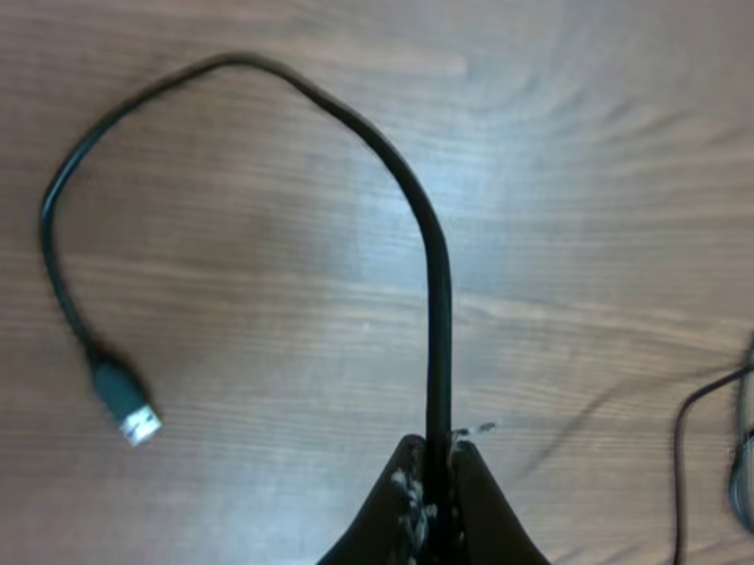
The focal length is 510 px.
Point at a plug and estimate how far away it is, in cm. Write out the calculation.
Pixel: (121, 394)
Edges: (99, 358), (150, 437)
Size in the image = sqrt((150 - 99)**2 + (437 - 358)**2) = 94 px
True size ~ 4.6 cm
Depth = focal length * true size / size in the image = 510 * 4.6 / 94 = 25.0 cm
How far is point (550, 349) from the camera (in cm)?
30.2
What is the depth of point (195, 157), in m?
0.23
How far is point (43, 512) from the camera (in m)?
0.24
